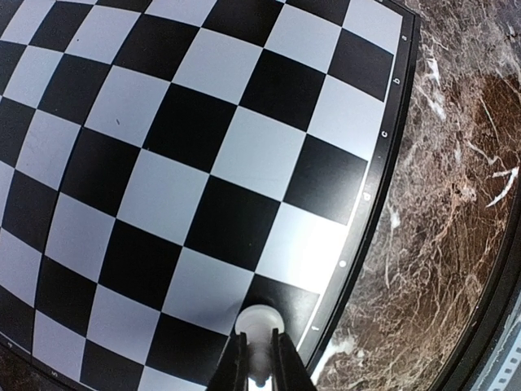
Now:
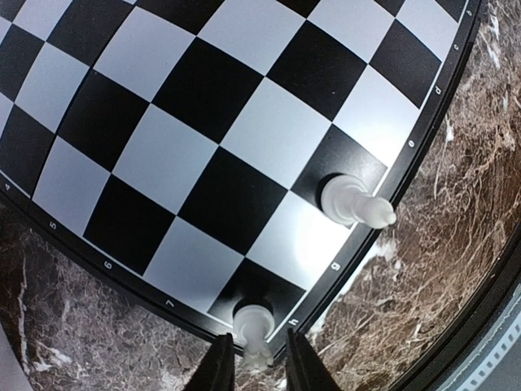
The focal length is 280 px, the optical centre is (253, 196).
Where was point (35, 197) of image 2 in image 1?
[34, 352]
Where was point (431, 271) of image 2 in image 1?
[399, 347]
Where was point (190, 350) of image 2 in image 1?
out of view
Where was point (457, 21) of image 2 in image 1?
[383, 99]
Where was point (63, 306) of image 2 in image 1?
out of view
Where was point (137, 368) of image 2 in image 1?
out of view
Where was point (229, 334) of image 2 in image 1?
on the gripper
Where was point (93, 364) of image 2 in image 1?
out of view
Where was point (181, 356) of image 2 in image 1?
out of view
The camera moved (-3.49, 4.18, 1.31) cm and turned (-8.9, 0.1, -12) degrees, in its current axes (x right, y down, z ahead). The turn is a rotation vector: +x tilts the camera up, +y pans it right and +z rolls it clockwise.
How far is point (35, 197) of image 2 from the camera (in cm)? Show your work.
Same point in image 1: (34, 352)
Lens distortion: too large to triangulate
Estimated depth ≈ 9.9 cm
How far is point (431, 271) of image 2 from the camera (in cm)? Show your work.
Same point in image 1: (399, 347)
Lens distortion: too large to triangulate
Estimated depth ≈ 13.8 cm
